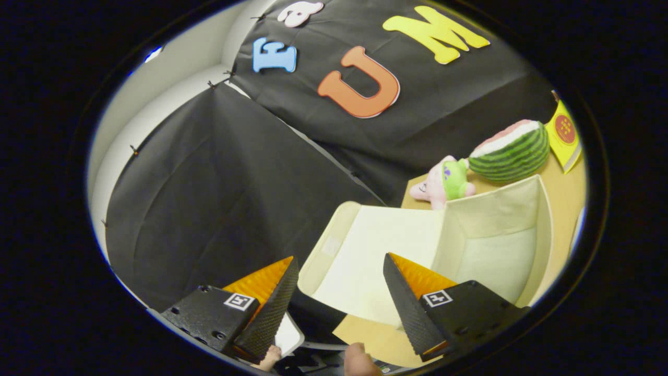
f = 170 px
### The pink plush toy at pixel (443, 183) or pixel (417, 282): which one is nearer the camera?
Pixel (417, 282)

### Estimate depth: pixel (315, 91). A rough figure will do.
About 25 inches

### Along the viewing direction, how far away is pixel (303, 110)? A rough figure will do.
About 30 inches

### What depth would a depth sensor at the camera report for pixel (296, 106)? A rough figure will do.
About 29 inches

